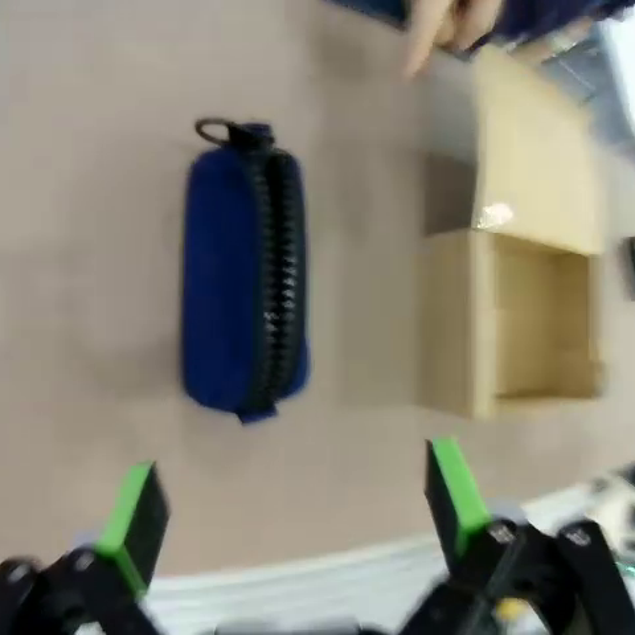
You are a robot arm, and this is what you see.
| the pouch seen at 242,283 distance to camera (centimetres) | 33 |
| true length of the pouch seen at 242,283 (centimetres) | 22 |
